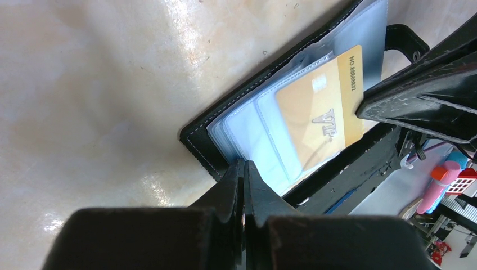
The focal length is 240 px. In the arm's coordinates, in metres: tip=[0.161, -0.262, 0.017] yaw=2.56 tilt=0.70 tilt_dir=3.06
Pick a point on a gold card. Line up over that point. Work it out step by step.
Gold card: at (318, 101)
Spot straight below the gripper: (236, 161)
Gap right in the picture ≈ 0.047 m
Gap up in the picture ≈ 0.036 m
Picture right, in the arm's axes = (cos(yaw), sin(yaw)) = (cos(2.56), sin(2.56)) = (-0.836, 0.549)
Picture up, in the arm's axes = (-sin(yaw), cos(yaw)) = (-0.549, -0.836)
Move = gap right × picture right + gap up × picture up = 0.047 × (-0.836, 0.549) + 0.036 × (-0.549, -0.836) = (-0.059, -0.004) m
Goal = tip + move = (0.161, -0.262) + (-0.059, -0.004) = (0.102, -0.266) m
Length of the move = √((-0.059)² + (-0.004)²) = 0.059 m
Lined up to begin with (within 0.02 m)? 0.059 ≥ 0.02, so no
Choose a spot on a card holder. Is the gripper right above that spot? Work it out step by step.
Card holder: at (403, 41)
Spot straight below the gripper: (236, 161)
Gap right in the picture ≈ 0.135 m
Gap up in the picture ≈ 0.060 m
Picture right, in the arm's axes = (cos(yaw), sin(yaw)) = (cos(2.56), sin(2.56)) = (-0.836, 0.549)
Picture up, in the arm's axes = (-sin(yaw), cos(yaw)) = (-0.549, -0.836)
Move = gap right × picture right + gap up × picture up = 0.135 × (-0.836, 0.549) + 0.060 × (-0.549, -0.836) = (-0.146, 0.024) m
Goal = tip + move = (0.161, -0.262) + (-0.146, 0.024) = (0.015, -0.238) m
Length of the move = √((-0.146)² + 0.024²) = 0.148 m
Lined up (within 0.02 m)? 0.148 ≥ 0.02, so no
